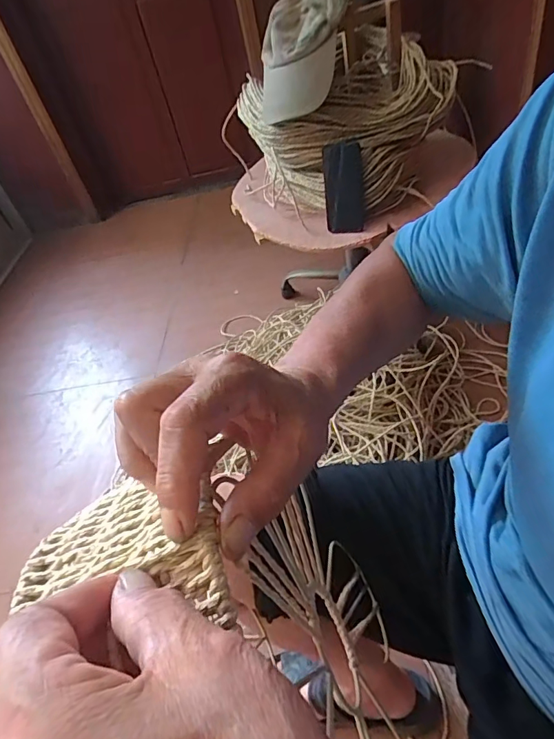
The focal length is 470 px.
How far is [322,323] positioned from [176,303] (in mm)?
1366

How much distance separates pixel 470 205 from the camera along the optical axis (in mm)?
365

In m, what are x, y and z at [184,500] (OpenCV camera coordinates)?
(-0.040, 0.056, 0.203)

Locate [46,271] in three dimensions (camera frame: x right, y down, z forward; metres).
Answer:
(-0.939, -0.400, 1.927)

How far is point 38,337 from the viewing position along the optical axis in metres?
1.580

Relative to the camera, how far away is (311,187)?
99.5 cm

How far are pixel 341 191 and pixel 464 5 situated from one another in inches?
33.32

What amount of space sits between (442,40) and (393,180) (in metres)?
0.833

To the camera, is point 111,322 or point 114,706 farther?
point 111,322

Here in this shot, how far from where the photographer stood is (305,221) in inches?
40.03

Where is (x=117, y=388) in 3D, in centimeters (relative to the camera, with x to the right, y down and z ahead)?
(-46.3, 5.5, 137.3)

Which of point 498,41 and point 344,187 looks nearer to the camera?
point 344,187

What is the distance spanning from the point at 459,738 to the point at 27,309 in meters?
1.783

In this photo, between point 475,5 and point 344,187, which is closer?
point 344,187

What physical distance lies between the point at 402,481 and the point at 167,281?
143.3 cm

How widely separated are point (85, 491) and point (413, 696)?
0.827m

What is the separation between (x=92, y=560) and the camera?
0.777 ft

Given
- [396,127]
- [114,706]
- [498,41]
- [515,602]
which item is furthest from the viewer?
[498,41]

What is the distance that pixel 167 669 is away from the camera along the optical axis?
0.144 meters

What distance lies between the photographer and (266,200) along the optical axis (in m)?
1.079

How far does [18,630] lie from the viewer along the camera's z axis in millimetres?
154

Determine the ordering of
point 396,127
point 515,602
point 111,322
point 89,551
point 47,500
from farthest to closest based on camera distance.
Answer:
point 111,322 → point 47,500 → point 396,127 → point 515,602 → point 89,551

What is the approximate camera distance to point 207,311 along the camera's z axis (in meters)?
1.644
